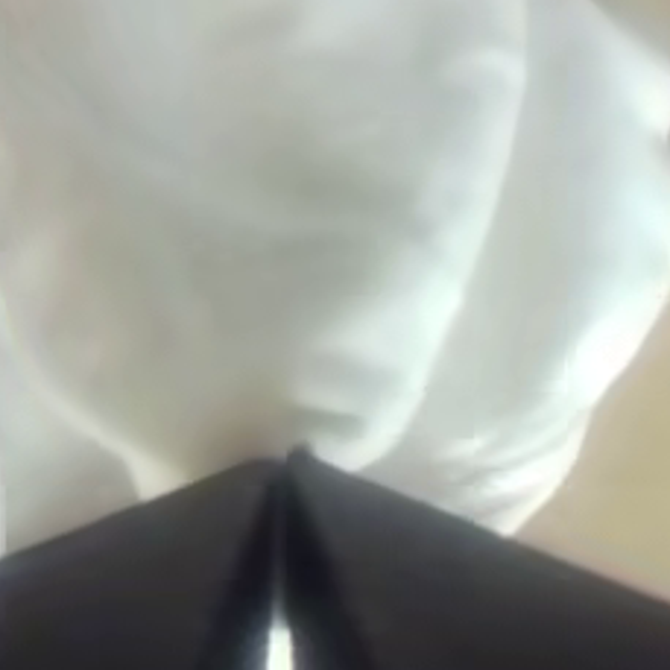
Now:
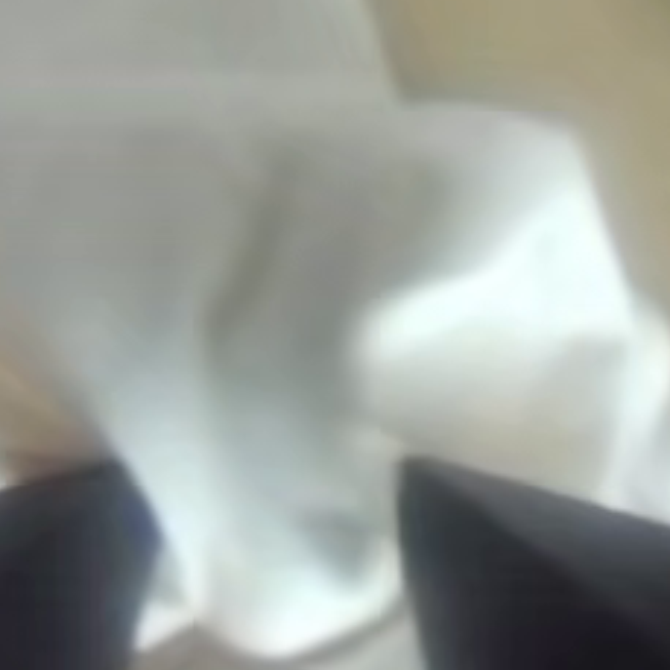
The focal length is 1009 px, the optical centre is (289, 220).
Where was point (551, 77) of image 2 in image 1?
out of view
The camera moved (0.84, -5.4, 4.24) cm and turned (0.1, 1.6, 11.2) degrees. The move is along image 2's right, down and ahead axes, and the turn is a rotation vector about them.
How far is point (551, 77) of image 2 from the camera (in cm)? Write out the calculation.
In image 1: out of view, so can't triangulate
Estimated depth: about 18.9 cm
